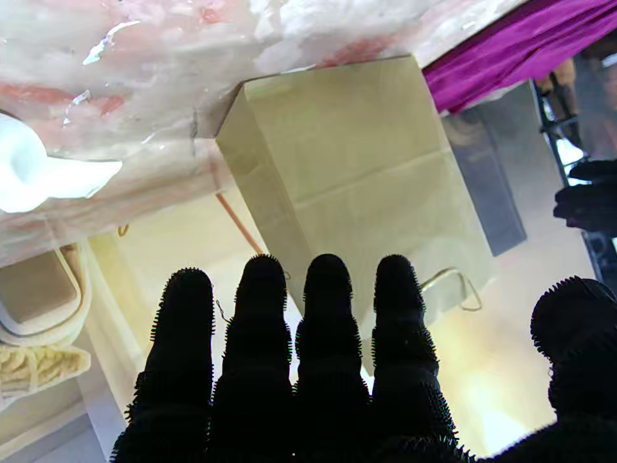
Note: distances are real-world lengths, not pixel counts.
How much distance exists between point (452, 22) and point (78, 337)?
649 mm

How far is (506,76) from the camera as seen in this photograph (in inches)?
24.13

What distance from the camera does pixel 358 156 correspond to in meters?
0.328

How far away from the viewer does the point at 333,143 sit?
31.8cm

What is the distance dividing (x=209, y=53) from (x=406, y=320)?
0.217 metres

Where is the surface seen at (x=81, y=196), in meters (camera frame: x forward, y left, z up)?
(0.367, 0.226, 0.035)

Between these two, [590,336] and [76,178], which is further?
[76,178]

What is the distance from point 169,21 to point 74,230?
0.387 m

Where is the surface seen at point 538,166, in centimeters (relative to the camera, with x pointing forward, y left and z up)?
(98.1, -67.0, 19.0)

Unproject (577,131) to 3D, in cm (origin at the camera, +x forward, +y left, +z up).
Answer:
(129.4, -104.3, 38.8)

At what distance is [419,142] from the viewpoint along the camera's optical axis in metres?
0.375

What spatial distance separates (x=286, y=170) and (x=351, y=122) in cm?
8.8

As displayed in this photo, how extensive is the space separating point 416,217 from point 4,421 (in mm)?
580

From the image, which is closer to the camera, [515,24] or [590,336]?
[590,336]

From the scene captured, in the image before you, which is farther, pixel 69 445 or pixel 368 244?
pixel 69 445

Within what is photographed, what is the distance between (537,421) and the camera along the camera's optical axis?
88.1 centimetres

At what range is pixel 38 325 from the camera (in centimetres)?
53.5

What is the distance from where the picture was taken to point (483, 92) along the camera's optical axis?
2.162 ft

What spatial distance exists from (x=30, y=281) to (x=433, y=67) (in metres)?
0.646

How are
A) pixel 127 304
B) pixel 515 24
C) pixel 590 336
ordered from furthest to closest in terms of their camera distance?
1. pixel 127 304
2. pixel 515 24
3. pixel 590 336

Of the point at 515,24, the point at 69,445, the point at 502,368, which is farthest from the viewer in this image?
the point at 502,368

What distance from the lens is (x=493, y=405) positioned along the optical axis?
82.8 centimetres

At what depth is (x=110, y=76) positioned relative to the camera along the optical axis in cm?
22.0
